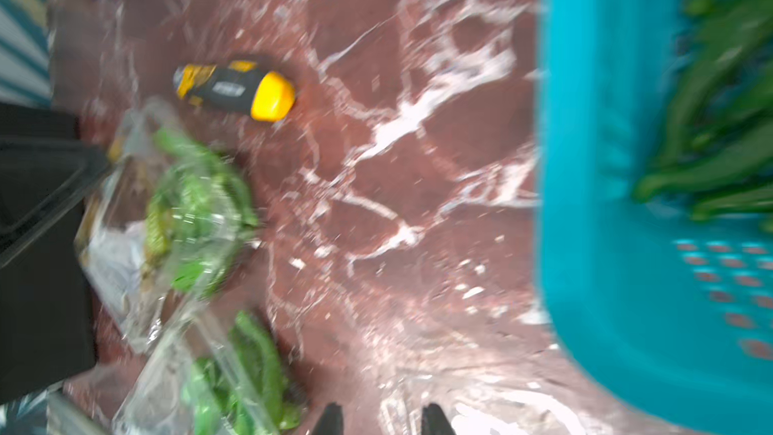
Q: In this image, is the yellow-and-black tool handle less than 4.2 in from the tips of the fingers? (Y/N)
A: N
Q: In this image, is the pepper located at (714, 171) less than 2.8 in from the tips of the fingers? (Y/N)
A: N
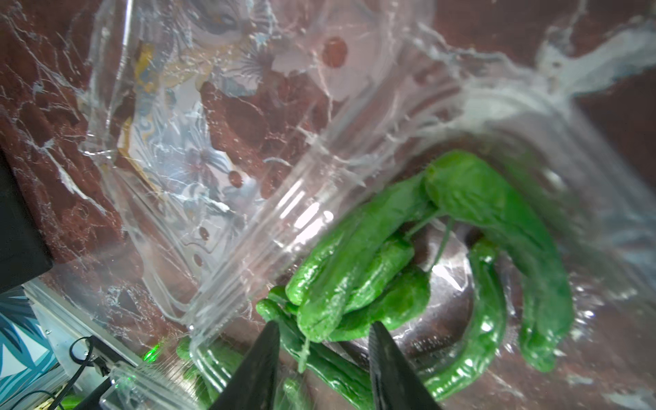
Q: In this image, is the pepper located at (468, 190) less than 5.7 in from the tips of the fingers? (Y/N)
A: Y
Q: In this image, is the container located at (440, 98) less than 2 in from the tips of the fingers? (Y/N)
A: N
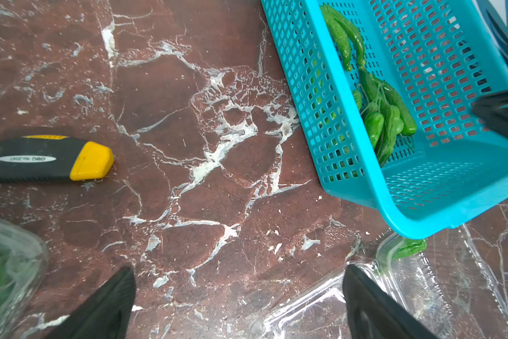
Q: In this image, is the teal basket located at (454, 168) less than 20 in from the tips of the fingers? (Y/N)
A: Y
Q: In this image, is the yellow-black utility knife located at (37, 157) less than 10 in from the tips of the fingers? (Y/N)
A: Y
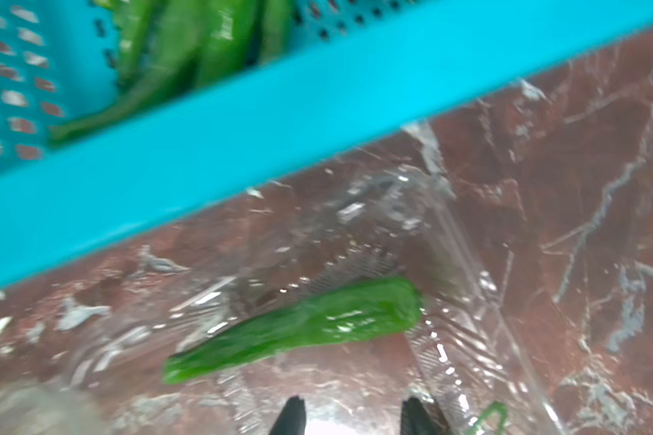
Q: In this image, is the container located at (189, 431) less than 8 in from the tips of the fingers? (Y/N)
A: Y
